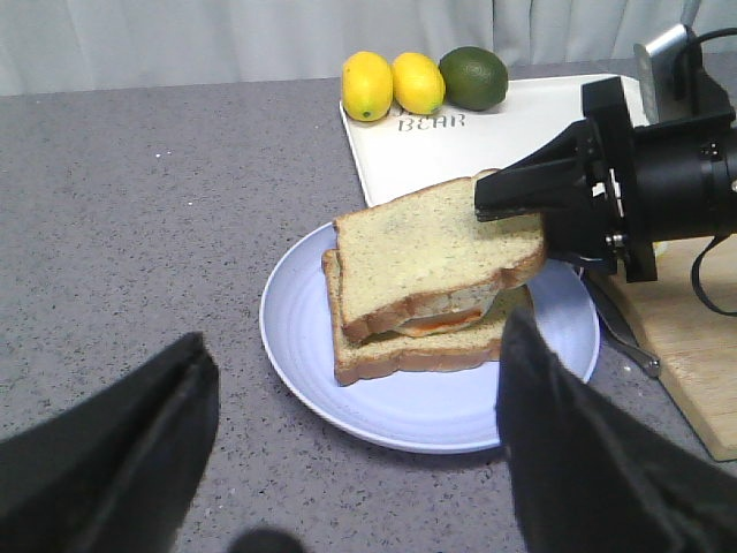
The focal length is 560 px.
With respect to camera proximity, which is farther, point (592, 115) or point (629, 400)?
point (629, 400)

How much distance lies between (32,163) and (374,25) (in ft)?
1.403

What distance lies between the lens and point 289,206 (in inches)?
20.75

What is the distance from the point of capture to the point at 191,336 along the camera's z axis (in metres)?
0.103

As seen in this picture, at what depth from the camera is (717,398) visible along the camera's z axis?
341mm

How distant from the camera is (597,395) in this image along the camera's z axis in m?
0.087

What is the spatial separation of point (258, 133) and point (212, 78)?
0.504 feet

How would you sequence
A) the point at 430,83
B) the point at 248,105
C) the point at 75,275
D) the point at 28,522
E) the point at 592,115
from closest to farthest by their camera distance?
the point at 28,522 < the point at 592,115 < the point at 75,275 < the point at 430,83 < the point at 248,105

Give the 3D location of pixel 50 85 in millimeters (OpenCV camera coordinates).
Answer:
(-398, -206, 710)

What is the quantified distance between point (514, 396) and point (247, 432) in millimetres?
271

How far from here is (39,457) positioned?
0.224 ft

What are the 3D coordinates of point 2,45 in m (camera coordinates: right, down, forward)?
(-0.432, -0.242, 0.669)

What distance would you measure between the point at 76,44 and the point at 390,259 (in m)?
0.541

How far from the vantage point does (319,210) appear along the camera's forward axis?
52.4 centimetres

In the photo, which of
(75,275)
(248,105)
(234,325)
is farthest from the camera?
(248,105)

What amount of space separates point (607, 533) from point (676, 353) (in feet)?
1.106

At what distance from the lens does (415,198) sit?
0.400 metres

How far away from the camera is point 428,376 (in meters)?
0.371

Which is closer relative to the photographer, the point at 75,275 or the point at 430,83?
the point at 75,275

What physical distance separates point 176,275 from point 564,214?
29.6 cm

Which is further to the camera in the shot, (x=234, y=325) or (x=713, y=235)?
(x=234, y=325)

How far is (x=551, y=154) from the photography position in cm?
32.5

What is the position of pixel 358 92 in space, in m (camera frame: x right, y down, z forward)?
(-0.012, -0.173, 0.618)
